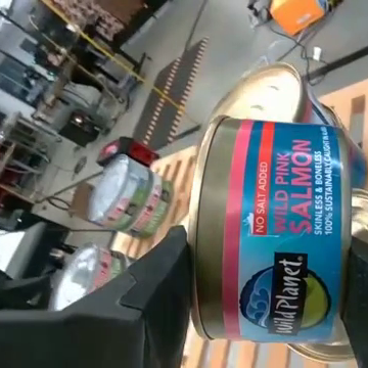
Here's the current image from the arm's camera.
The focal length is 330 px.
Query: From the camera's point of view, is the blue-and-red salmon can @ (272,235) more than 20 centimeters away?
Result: No.
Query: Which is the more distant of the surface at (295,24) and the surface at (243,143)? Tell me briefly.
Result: Probably the surface at (295,24).
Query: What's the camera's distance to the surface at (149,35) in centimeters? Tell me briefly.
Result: 533.6 centimeters.
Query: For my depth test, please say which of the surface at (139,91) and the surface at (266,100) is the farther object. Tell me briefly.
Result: The surface at (139,91) is further away.
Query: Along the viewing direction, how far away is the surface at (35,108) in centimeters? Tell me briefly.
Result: Depth: 476.8 centimeters.
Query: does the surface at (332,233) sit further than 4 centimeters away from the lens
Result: Yes.
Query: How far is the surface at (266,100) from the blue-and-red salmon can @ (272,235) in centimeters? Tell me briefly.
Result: Close to 12.7 centimeters.
